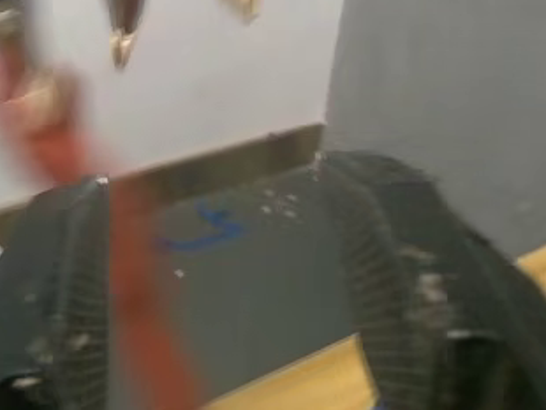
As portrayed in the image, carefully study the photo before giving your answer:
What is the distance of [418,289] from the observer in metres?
0.075

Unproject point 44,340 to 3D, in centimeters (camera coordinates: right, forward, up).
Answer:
(-2.2, 6.4, -1.3)

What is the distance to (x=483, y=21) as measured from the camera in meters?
0.926

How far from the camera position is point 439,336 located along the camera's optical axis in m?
0.072

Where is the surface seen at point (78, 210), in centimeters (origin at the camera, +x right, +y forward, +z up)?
(-2.4, 8.4, -0.1)

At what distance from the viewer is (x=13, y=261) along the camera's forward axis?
7.5cm

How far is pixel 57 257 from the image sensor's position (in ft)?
0.246

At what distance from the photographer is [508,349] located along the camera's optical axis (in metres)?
0.072

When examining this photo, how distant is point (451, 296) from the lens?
7.4 centimetres

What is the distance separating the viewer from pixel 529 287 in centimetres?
7.7

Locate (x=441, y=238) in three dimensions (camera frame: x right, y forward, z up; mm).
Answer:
(18, 79, -3)

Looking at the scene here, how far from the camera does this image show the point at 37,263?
74 millimetres
